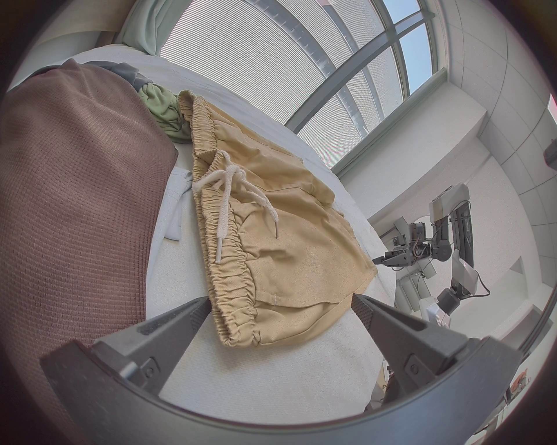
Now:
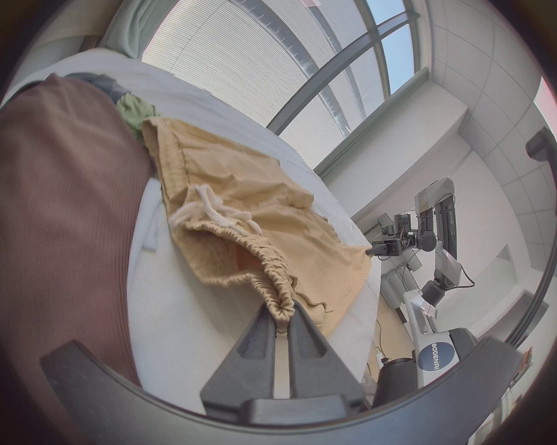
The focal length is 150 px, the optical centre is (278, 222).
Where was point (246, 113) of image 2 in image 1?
[264, 111]
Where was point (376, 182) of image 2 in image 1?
[394, 185]
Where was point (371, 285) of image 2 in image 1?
[387, 290]
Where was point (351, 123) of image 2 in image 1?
[368, 124]
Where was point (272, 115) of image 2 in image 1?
[289, 114]
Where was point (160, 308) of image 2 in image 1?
[181, 302]
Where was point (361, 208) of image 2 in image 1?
[376, 211]
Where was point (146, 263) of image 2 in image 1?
[168, 253]
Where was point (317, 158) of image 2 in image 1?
[334, 158]
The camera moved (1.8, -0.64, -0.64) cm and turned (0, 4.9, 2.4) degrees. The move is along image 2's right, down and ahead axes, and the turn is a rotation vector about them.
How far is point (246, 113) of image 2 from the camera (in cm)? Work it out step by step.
Same point in image 1: (264, 111)
Lens distortion: too large to triangulate
Depth ≈ 115.7 cm
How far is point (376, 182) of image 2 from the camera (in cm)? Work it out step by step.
Same point in image 1: (394, 185)
Lens distortion: too large to triangulate
Depth ≈ 179.4 cm
